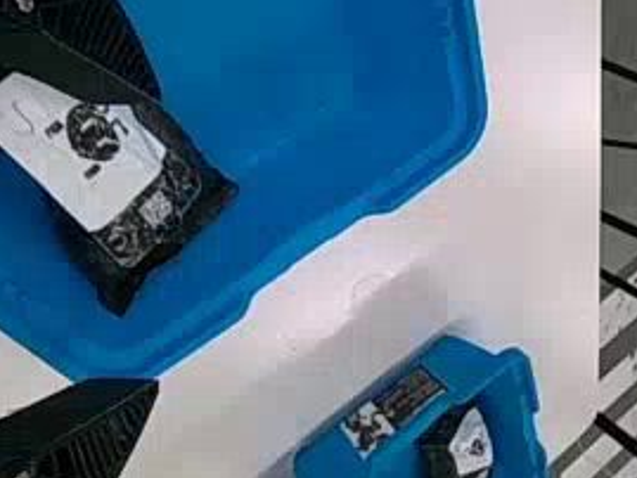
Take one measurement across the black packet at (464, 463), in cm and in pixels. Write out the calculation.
Physical size ≈ 6.7 cm
Edges: (427, 467), (491, 461)
Size in pixels = √((491 - 427)² + (467 - 461)²) = 64 px
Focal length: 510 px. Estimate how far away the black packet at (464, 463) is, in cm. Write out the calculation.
Depth = focal length · physical size / size in pixels = 510 · 6.7 / 64 = 53.4 cm
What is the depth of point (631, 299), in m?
2.63
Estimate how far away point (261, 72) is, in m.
0.27
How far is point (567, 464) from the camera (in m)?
3.36
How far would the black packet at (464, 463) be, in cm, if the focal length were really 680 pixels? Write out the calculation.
Depth = focal length · physical size / size in pixels = 680 · 6.7 / 64 = 71.2 cm
